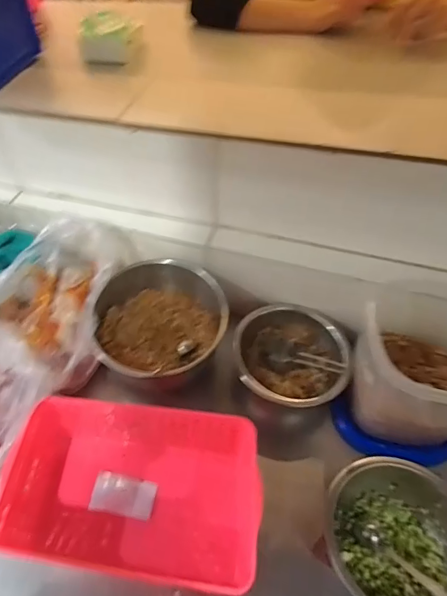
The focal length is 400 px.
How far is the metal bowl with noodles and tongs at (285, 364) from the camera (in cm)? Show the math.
Endpoints: (234, 351), (351, 351)
Actual size: about 18.6 cm
Size in pixels = 351 - 234 = 117 px
Distance from the camera = focal length * actual size / size in pixels = 400 * 18.6 / 117 = 63.6 cm
